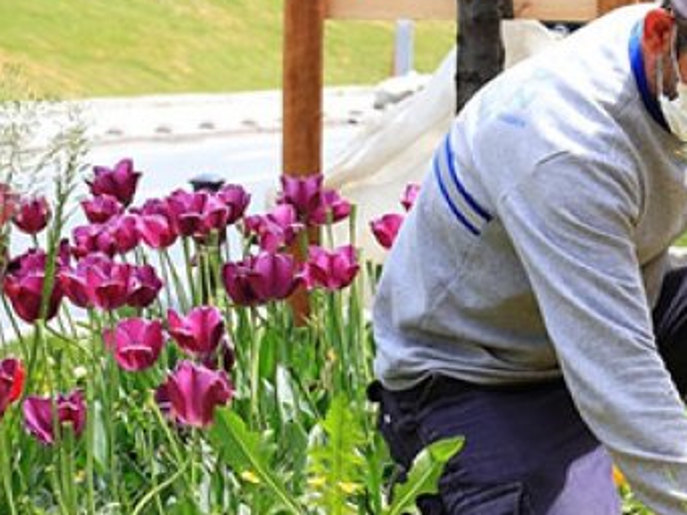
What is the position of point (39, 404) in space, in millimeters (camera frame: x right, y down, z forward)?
(-401, 195, 3425)

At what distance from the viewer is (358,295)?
4984 millimetres

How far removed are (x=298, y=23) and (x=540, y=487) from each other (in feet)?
9.26

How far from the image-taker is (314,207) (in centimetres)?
494

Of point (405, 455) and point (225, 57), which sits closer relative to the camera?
point (405, 455)

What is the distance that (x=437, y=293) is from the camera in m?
4.36

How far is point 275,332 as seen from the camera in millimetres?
4689

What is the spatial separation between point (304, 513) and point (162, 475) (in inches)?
13.4

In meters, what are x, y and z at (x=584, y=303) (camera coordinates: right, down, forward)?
(0.36, 0.07, 3.87)

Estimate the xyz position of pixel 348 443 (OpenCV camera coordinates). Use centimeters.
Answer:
(1, 27, 379)

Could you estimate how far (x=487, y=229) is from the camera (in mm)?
4229

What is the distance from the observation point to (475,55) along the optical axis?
6.47 metres

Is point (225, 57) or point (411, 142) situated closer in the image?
point (411, 142)

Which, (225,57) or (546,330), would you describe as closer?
(546,330)

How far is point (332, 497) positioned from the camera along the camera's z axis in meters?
3.56

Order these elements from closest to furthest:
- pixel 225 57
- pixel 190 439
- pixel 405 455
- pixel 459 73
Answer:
pixel 190 439 → pixel 405 455 → pixel 459 73 → pixel 225 57

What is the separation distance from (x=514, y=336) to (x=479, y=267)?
0.16m

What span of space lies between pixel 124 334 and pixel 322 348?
1.52 meters

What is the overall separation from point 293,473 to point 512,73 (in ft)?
2.63

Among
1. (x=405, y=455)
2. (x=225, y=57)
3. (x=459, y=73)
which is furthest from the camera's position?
(x=225, y=57)

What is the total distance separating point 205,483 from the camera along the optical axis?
3.97 meters

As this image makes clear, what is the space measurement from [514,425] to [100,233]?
77 cm

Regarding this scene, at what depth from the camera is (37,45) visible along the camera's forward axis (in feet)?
120
